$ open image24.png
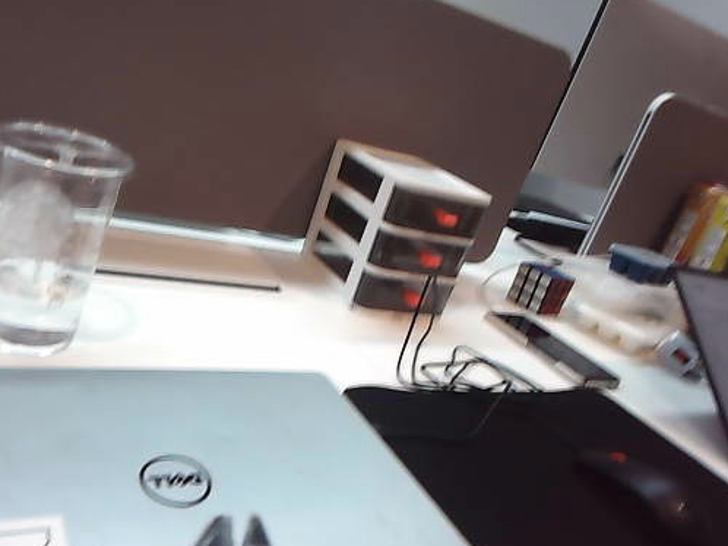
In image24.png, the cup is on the left.
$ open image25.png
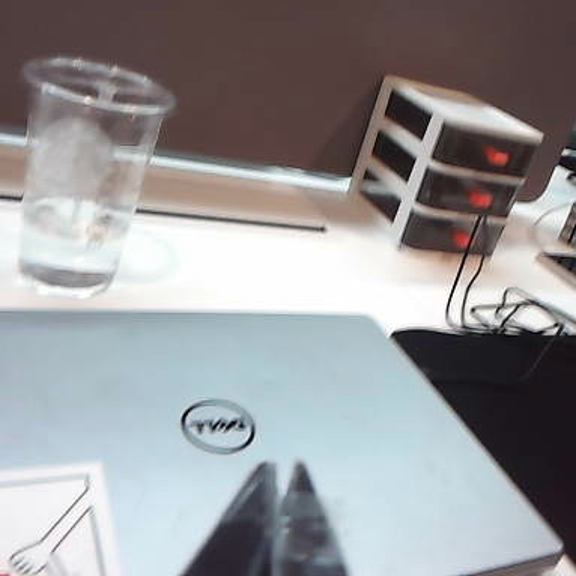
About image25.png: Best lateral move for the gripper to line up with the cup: left.
